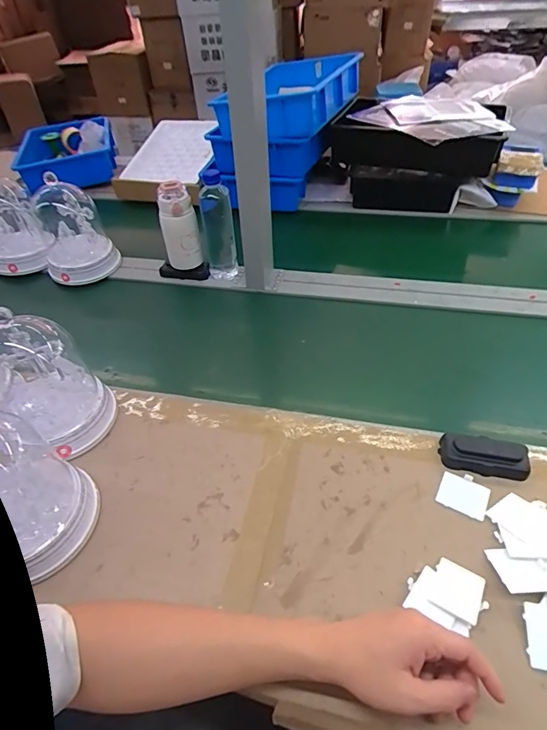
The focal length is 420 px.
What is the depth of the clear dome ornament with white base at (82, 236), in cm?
89.4
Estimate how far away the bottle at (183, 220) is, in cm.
83.9
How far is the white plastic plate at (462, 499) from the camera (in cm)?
52.7
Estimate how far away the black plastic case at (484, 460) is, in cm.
55.1
